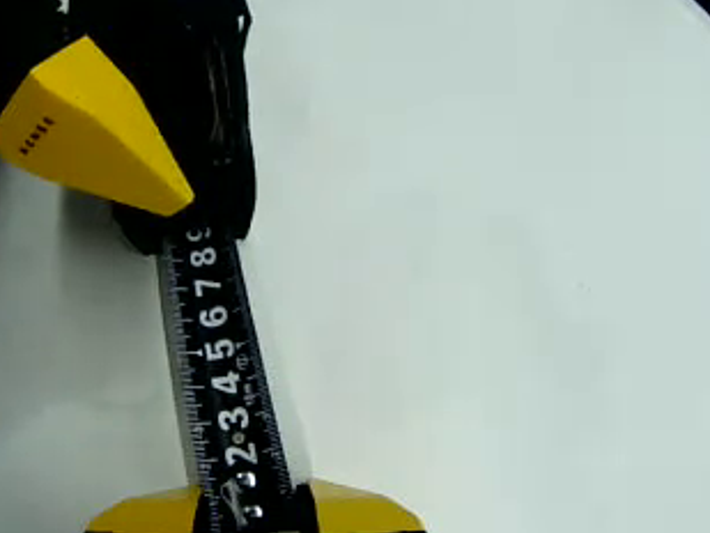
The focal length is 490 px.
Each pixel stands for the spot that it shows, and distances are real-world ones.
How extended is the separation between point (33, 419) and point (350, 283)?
11.1 cm

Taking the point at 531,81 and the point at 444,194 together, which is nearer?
the point at 444,194

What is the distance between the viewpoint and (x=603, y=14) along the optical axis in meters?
0.268

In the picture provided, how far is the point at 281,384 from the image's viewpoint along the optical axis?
0.141m

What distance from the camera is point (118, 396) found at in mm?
130

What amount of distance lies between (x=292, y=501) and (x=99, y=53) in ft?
0.386

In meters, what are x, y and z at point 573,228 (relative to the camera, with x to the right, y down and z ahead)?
(0.089, -0.014, 0.183)

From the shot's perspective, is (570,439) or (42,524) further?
(570,439)

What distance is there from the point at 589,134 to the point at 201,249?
184 mm

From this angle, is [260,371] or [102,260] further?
[102,260]

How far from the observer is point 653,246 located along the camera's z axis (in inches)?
7.41

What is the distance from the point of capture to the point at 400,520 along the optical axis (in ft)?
0.298

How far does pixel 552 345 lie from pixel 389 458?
0.228 feet

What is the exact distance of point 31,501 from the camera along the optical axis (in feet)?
0.363

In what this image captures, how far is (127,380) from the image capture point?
133mm

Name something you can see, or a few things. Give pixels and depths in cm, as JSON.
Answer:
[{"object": "blade", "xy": [219, 361], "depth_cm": 12.5}, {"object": "tape measure", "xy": [189, 40], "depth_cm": 10.4}]

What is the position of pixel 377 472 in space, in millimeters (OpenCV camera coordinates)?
(9, 60, 135)

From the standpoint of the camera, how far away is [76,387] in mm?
129
